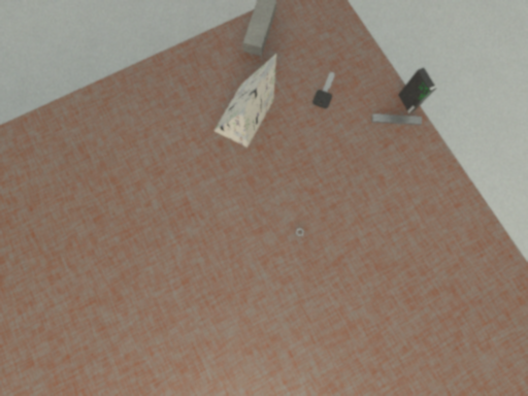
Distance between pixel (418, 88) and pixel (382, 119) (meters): 0.06m
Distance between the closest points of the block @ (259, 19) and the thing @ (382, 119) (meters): 0.19m
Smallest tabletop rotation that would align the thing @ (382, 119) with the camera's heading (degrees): 87 deg
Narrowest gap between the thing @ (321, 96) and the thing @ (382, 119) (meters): 0.06m
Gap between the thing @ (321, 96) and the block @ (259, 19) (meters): 0.10m
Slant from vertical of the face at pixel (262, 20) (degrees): 90 deg
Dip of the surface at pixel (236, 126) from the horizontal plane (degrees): 90 deg
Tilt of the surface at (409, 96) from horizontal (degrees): 90 deg
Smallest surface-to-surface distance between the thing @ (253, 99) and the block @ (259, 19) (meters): 0.05m
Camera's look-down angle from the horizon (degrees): 78 deg
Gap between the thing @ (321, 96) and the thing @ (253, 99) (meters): 0.06m
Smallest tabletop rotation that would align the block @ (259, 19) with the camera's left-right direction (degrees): 74 deg
